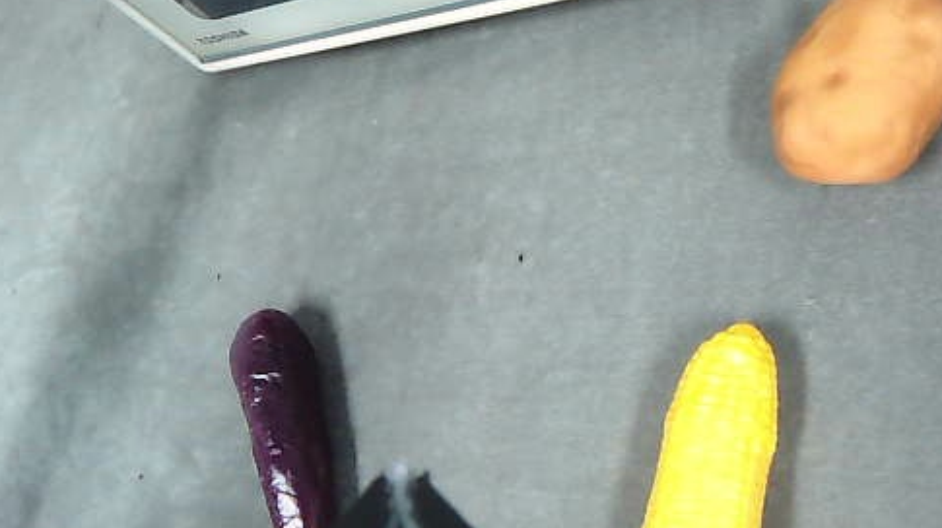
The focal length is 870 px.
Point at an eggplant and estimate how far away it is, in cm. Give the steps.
Pixel: (272, 362)
Edge pixels: (252, 447), (326, 428)
Size in pixels = √((326 - 252)² + (447 - 428)²) = 76 px
Actual size ≈ 4.0 cm
Depth = focal length · actual size / size in pixels = 870 · 4.0 / 76 = 45.8 cm
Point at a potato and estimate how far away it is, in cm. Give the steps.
Pixel: (869, 84)
Edge pixels: (802, 37), (935, 129)
Size in pixels = √((935 - 802)² + (129 - 37)²) = 162 px
Actual size ≈ 6.2 cm
Depth = focal length · actual size / size in pixels = 870 · 6.2 / 162 = 33.3 cm
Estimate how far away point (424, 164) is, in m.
0.505
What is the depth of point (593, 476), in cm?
39.5
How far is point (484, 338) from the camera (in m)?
0.448
